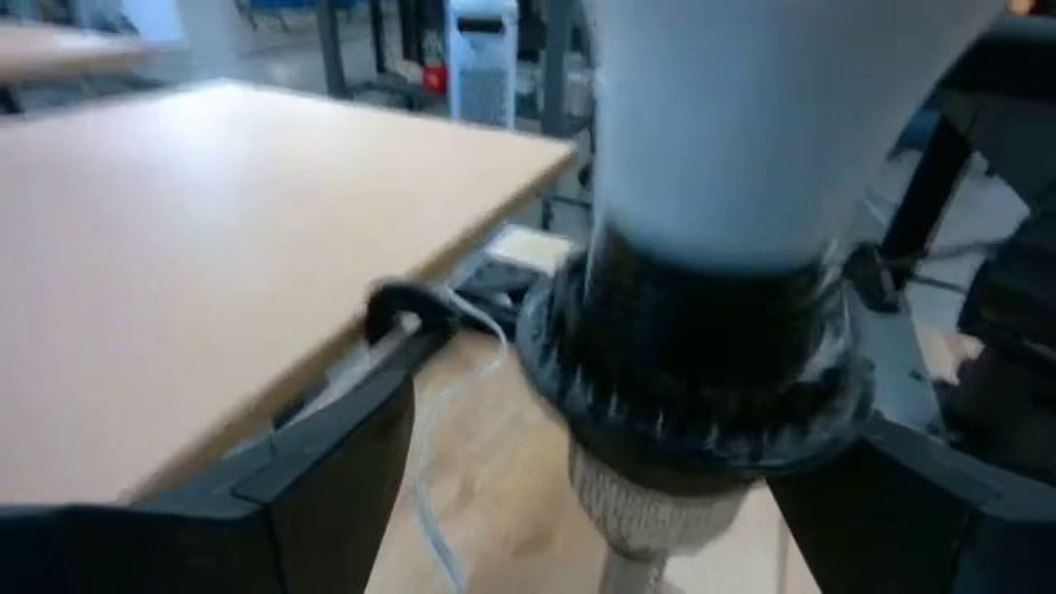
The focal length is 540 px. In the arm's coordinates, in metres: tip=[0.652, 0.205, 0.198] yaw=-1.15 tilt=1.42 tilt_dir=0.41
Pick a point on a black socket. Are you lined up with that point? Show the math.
Black socket: pixel (693, 345)
Where the gripper would land if it went straight down: below the picture
Offset right in the picture ≈ 0.009 m
Offset up in the picture ≈ -0.026 m (as if seen from straight overhead; perspective puts the point's pixel above the landing spot)
Picture right, in the arm's axes = (cos(yaw), sin(yaw)) = (cos(-1.15), sin(-1.15)) = (0.408, -0.913)
Picture up, in the arm's axes = (-sin(yaw), cos(yaw)) = (0.913, 0.408)
Move = offset right × picture right + offset up × picture up = 0.009 × (0.408, -0.913) + (-0.026) × (0.913, 0.408) = (-0.020, -0.019) m
Target = tip + move = (0.652, 0.205) + (-0.020, -0.019) = (0.632, 0.186) m
Length of the move = √((-0.020)² + (-0.019)²) = 0.028 m
Lined up (within 0.02 m)? 0.028 ≥ 0.02, so no
